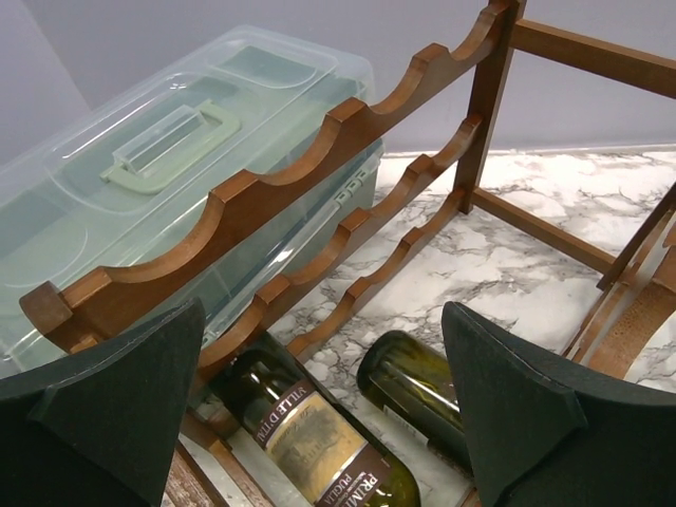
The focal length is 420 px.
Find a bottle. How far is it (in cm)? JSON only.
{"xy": [332, 458], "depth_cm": 31.2}
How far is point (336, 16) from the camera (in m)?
0.500
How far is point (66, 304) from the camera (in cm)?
19.3
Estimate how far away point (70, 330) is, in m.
0.194
